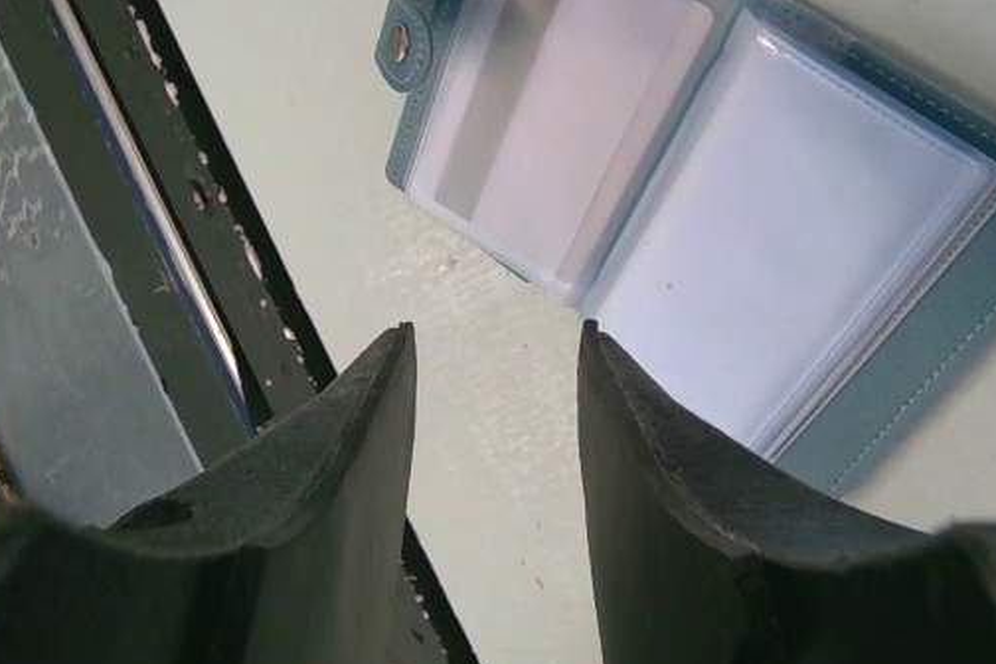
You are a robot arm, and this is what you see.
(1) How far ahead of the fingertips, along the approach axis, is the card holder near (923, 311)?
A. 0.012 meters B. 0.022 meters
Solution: B
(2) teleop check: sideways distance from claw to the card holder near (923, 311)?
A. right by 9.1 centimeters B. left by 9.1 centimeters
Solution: A
